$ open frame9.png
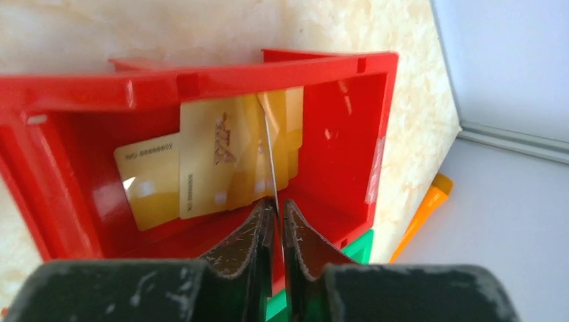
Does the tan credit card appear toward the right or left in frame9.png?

left

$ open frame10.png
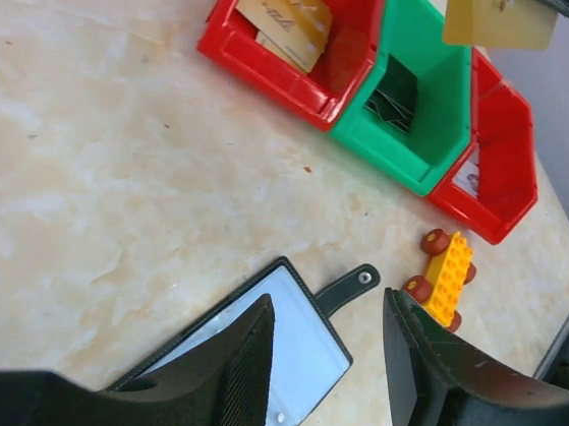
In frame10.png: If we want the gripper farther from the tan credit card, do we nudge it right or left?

left

